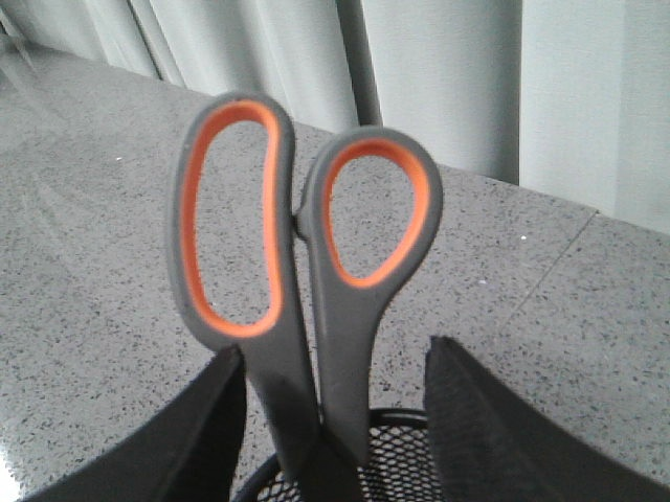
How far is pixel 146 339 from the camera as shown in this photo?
31.5 cm

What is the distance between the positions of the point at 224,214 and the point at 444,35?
0.209 metres

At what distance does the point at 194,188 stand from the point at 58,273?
29.8 cm

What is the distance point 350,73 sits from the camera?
0.453m

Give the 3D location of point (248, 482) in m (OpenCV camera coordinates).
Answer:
(-0.024, 0.065, 0.139)

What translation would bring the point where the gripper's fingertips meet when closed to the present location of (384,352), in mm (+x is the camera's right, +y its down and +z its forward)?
(24, 29, 161)

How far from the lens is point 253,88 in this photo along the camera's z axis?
1.889 feet

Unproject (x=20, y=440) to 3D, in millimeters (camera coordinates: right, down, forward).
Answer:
(-168, 106, 273)

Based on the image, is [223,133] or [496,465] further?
[223,133]

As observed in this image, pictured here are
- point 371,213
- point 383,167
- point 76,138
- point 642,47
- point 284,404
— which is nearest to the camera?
point 284,404

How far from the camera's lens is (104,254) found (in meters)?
0.390

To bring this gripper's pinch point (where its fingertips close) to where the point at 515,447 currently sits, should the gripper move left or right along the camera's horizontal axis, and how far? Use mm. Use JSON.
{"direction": "right", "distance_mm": 24}

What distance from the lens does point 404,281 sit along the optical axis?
14.2 centimetres

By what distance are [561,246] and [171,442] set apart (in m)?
0.293

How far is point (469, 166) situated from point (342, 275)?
29.7cm

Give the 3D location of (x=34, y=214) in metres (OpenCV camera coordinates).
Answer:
(-0.267, -0.022, 0.453)

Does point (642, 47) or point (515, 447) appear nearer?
point (515, 447)

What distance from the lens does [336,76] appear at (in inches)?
17.48

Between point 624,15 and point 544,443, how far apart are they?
0.258m

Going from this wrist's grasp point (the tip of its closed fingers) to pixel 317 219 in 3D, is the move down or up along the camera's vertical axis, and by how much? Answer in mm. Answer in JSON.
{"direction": "up", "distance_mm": 37}

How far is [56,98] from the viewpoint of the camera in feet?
2.235

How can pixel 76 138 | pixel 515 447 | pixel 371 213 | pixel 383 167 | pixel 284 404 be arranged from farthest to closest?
1. pixel 76 138
2. pixel 383 167
3. pixel 371 213
4. pixel 284 404
5. pixel 515 447

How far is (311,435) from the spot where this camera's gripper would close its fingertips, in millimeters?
24

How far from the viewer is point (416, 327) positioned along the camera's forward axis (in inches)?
11.35

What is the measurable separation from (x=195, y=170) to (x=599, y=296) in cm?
23.9

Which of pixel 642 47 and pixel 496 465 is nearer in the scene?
pixel 496 465

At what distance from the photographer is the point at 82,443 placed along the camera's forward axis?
26.6cm
